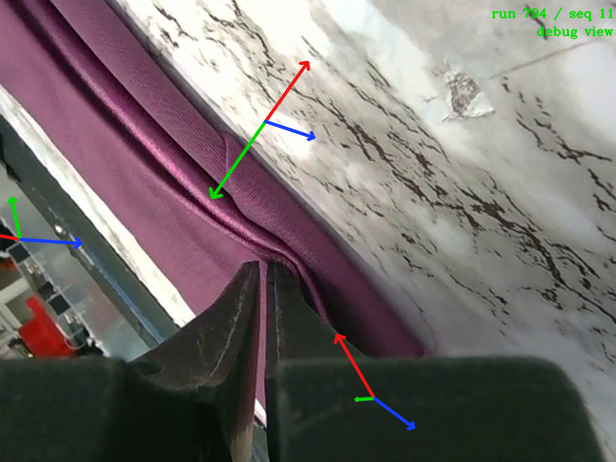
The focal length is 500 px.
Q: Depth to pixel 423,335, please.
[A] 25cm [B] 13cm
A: B
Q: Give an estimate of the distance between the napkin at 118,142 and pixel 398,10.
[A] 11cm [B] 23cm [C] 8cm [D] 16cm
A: A
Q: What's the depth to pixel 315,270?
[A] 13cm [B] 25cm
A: A
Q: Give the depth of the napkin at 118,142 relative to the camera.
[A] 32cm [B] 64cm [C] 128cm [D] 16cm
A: D
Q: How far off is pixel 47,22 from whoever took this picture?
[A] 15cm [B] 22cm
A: A
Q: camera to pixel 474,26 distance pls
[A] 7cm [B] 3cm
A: A
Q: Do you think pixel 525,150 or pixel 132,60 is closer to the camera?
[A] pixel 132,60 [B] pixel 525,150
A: B
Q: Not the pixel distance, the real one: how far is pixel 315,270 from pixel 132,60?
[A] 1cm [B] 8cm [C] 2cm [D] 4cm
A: B
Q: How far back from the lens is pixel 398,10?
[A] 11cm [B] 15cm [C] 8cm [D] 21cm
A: C
